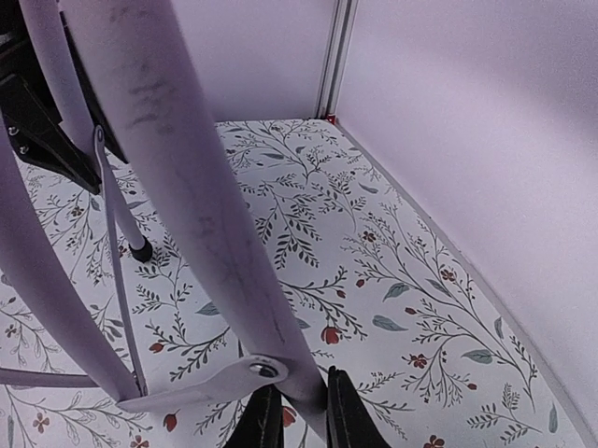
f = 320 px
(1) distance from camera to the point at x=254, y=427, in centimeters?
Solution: approximately 6.2 centimeters
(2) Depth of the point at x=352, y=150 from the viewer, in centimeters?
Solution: approximately 47.5 centimeters
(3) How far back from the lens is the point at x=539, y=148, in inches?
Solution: approximately 9.5 inches
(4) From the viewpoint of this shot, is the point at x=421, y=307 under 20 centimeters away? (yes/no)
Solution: no
